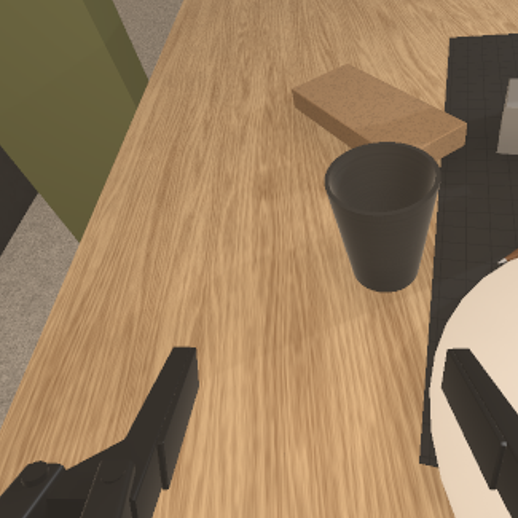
Prompt: Question for the scene: gripper goes 7 cm ahead in its facing direction — is the cup still beyond it?
Response: yes

Prompt: Specify the displacement of the fingertips to the box at (376, 112), resolved along the gripper's left-right, up-down and forward-back axes. [cm]
Response: Move the gripper 7.7 cm to the right, 4.8 cm up and 32.8 cm forward.

Prompt: Tell me whether the cup is left or right of the end effector.
Response: For the cup, it's right.

Prompt: In the wrist image, what vertical offset does the cup have from the end effector's pointing axis, in cm?
Response: 0.6 cm up relative to the gripper axis.

